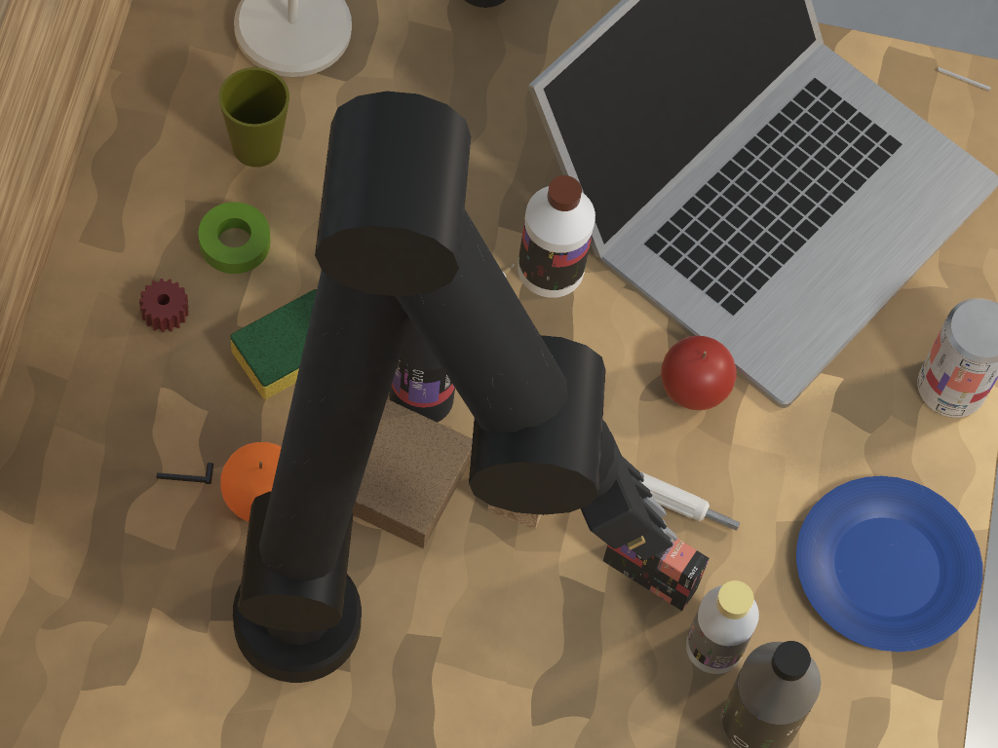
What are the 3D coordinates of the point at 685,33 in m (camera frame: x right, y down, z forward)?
(0.176, -0.320, 2.255)

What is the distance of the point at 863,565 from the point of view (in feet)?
7.10

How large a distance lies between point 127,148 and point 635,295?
1.670 feet

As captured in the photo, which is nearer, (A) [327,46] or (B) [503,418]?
(B) [503,418]

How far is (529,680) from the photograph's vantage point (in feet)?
6.88

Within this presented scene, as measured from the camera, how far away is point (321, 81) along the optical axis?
92.77 inches

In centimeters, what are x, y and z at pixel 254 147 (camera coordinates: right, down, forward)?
(-23.1, -21.4, 226.7)

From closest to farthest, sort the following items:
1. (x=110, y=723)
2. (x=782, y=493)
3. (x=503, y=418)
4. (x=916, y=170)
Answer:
1. (x=503, y=418)
2. (x=110, y=723)
3. (x=782, y=493)
4. (x=916, y=170)

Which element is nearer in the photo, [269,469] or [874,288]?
[269,469]

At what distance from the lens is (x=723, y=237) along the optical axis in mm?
2294

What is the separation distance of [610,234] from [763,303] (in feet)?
0.52

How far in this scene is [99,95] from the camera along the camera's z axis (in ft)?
7.64

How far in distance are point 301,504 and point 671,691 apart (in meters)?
0.47

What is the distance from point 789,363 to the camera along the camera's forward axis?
88.18 inches

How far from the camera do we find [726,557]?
7.093 feet

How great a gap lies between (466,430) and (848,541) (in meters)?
0.36

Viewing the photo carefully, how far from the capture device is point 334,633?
206.8 centimetres

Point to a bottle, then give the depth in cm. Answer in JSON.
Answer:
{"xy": [556, 239], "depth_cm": 217.3}
